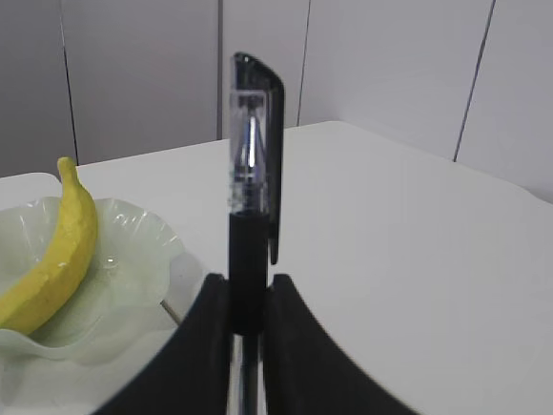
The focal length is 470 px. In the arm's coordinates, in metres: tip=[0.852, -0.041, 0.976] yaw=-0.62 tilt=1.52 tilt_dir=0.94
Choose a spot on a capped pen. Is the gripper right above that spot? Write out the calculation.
Capped pen: at (251, 218)
Going straight down, the gripper lands at: (245, 288)
Gap right in the picture ≈ -0.001 m
Gap up in the picture ≈ -0.006 m, ignoring height (the point only appears above the landing spot because of the viewpoint)
Picture right, in the arm's axes = (cos(yaw), sin(yaw)) = (cos(-0.62), sin(-0.62)) = (0.814, -0.581)
Picture up, in the arm's axes = (-sin(yaw), cos(yaw)) = (0.581, 0.814)
Move = gap right · picture right + gap up · picture up = -0.001 · (0.814, -0.581) + (-0.006) · (0.581, 0.814) = (-0.004, -0.004) m
New position = tip + move = (0.852, -0.041) + (-0.004, -0.004) = (0.848, -0.045) m
Length of the move = √((-0.004)² + (-0.004)²) = 0.006 m
Lined up (within 0.02 m)? 0.006 < 0.02, so yes
